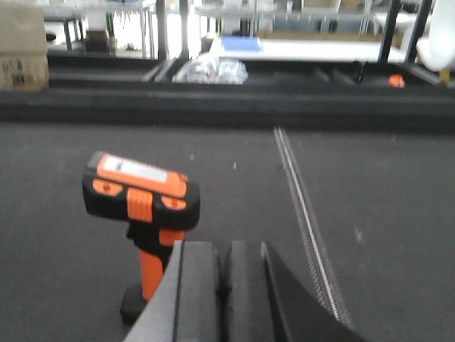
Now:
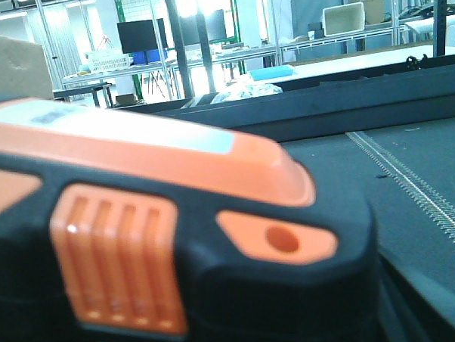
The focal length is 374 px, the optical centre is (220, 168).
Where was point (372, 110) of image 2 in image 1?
[293, 115]
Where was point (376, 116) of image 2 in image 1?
[296, 120]
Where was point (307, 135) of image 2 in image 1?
[246, 125]
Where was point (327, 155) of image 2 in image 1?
[254, 145]
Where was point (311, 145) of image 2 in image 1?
[247, 135]
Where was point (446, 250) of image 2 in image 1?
[289, 215]
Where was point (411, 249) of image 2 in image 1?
[273, 212]
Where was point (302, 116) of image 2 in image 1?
[245, 111]
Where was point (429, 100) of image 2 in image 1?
[332, 115]
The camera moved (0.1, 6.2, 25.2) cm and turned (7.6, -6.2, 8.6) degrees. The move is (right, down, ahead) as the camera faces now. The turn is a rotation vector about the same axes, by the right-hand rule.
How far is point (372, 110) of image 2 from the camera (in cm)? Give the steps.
Match in image 1: (293, 115)
Lens distortion: small
Without the rotation = (293, 115) rotated by (-7.6, 6.2, -8.6) degrees = (330, 151)
Disparity in x = 330 - 372 = -42 px
Pixels from centre = 330 - 220 = 110 px
Depth = (focal length * move right - pixels from centre * move ahead) / disparity = (374 * 0.1 - 110 * 25.2) / (-42) = (37.4 - 2772) / (-42) = -2734.6 / (-42) = 65.1 cm
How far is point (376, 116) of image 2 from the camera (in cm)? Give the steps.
Match in image 1: (296, 120)
Lens distortion: small
Without the rotation = (296, 120) rotated by (-7.6, 6.2, -8.6) degrees = (334, 155)
Disparity in x = 334 - 376 = -42 px
Pixels from centre = 334 - 220 = 114 px
Depth = (focal length * move right - pixels from centre * move ahead) / disparity = (374 * 0.1 - 114 * 25.2) / (-42) = (37.4 - 2872.8) / (-42) = -2835.4 / (-42) = 67.5 cm
